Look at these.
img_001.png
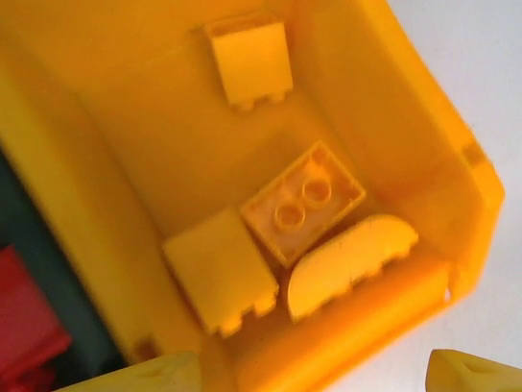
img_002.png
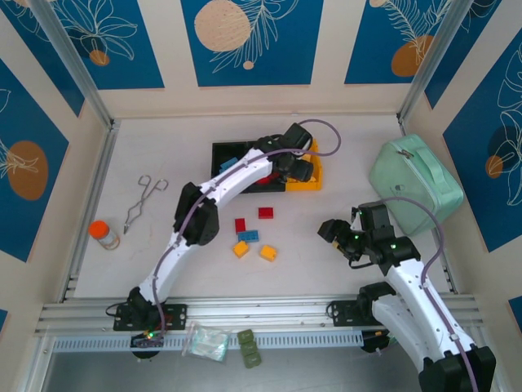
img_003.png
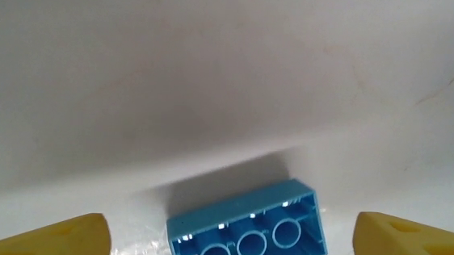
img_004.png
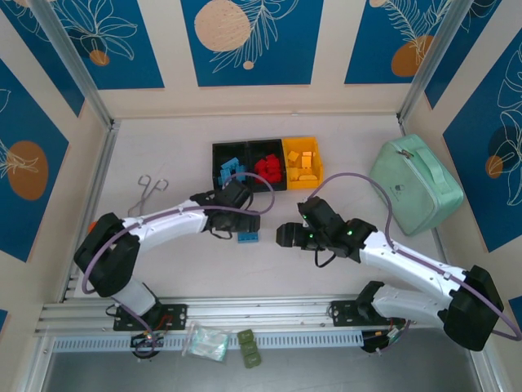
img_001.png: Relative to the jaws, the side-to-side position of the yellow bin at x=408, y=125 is 34 millimeters right.
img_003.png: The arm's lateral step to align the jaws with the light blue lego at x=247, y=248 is 7 millimeters right.
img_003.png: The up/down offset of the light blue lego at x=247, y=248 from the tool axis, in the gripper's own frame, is 38 millimeters down.
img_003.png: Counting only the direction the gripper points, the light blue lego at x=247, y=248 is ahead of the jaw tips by 26 millimeters.
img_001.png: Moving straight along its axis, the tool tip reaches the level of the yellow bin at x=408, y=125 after 68 millimeters.
